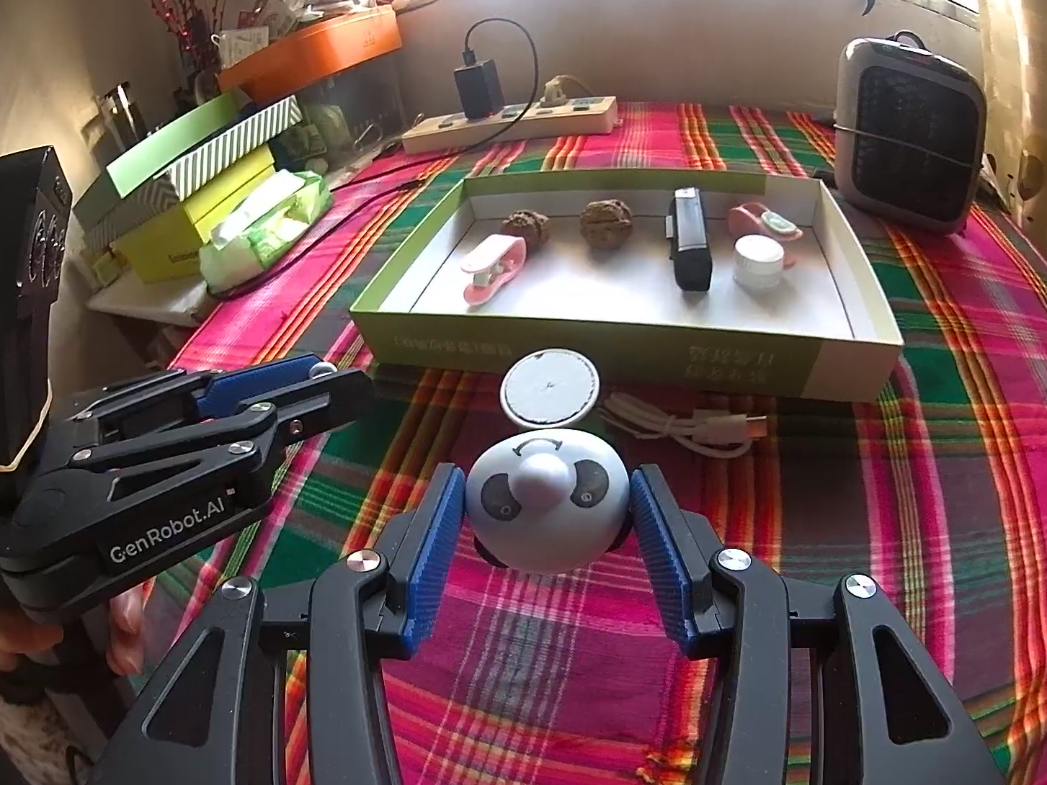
Prompt: Measuring distance in pixels from the image's bottom edge, which of the pink clip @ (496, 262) or the white panda-faced ball is farther?
Response: The pink clip.

Prompt: If the camera pans left, does the box @ (828, 292) leave the frame later or earlier than whatever is at the centre right now?
Response: Earlier.

